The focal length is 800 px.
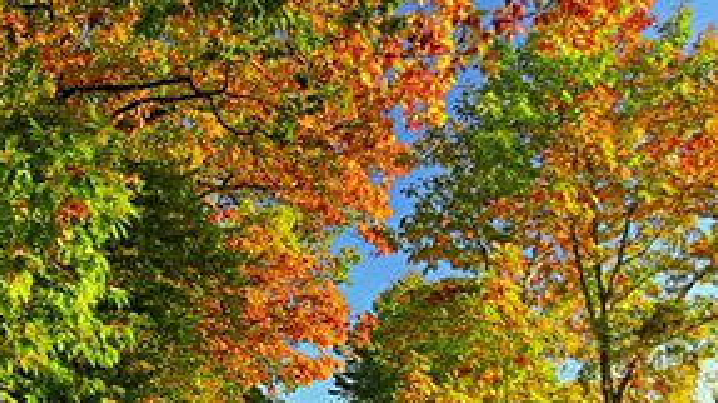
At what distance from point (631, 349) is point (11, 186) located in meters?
8.48

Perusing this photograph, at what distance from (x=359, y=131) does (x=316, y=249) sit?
5409mm

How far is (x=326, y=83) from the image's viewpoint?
27.0 ft

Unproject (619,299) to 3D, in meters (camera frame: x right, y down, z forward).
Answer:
(3.45, 1.37, 11.46)

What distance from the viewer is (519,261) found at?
10.8 m

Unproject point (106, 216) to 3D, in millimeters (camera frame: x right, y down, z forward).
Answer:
(-1893, 103, 5783)

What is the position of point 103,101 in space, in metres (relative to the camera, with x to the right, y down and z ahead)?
(-3.86, -1.52, 11.83)

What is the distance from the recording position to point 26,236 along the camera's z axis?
4.81 meters

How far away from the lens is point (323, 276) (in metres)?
17.5

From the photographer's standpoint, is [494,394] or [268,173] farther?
[268,173]

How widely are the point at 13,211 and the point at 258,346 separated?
11.9 meters

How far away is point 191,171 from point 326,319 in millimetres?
4907

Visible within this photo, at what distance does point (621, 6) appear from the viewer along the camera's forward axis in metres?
5.87

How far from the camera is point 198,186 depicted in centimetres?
1488

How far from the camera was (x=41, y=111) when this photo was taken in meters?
6.78

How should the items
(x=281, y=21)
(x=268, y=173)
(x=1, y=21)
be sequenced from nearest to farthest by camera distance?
(x=281, y=21)
(x=1, y=21)
(x=268, y=173)

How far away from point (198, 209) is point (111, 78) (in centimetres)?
231

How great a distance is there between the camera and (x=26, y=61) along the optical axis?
20.5 ft

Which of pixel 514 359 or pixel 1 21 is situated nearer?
pixel 1 21

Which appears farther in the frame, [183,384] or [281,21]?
[183,384]

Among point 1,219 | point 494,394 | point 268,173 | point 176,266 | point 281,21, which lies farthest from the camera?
point 268,173

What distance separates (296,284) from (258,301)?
4.40 ft

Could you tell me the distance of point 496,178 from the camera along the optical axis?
441 inches
